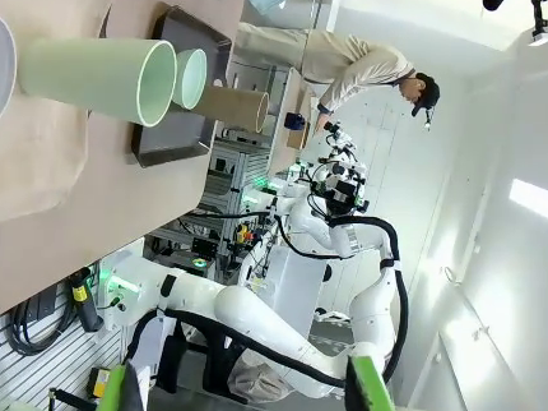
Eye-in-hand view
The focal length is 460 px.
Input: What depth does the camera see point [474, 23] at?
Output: 386.4 centimetres.
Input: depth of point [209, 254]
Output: Around 275.2 centimetres.
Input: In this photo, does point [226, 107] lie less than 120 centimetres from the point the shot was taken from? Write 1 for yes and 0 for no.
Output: 1
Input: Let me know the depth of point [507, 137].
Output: It's 374.8 centimetres away.
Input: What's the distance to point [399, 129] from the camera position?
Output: Point [399, 129] sits about 527.0 centimetres away.
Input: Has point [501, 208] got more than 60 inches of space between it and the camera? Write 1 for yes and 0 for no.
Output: 1
